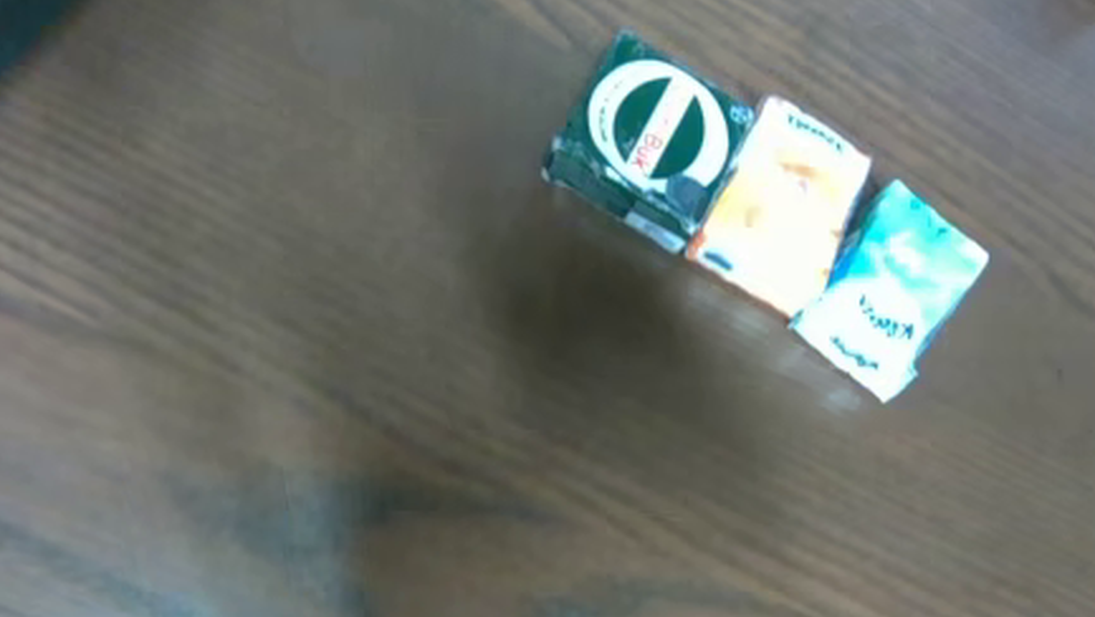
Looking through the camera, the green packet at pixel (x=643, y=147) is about 30 centimetres away.
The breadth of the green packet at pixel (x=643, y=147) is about 6 centimetres.
